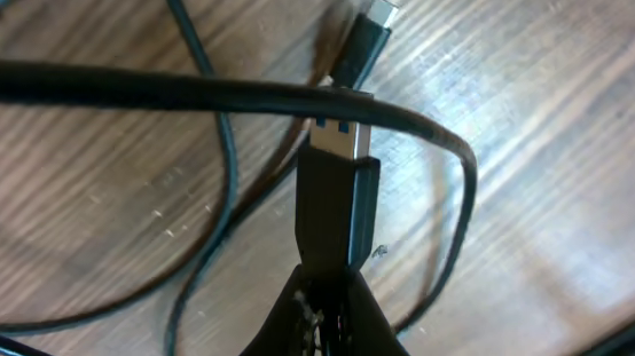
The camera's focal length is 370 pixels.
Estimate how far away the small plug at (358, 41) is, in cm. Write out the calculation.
Real size ~ 1.2 cm
Endpoints: (347, 36), (380, 52)
Apparent size = sqrt((380 - 347)**2 + (52 - 36)**2) = 37 px
Depth = focal length * real size / apparent size = 370 * 1.2 / 37 = 12.0 cm
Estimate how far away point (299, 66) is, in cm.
13.1
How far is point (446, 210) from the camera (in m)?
0.177
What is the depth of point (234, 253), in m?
0.166
